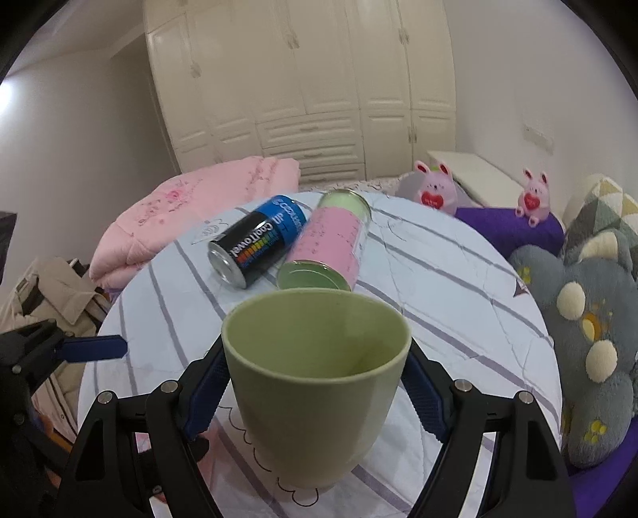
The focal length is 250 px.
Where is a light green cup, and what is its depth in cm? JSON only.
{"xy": [315, 360], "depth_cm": 13.0}
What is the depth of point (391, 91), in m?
1.348
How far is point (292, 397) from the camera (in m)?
0.067
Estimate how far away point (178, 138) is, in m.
1.624
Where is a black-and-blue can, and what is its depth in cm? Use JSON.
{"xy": [244, 250], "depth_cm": 23.7}
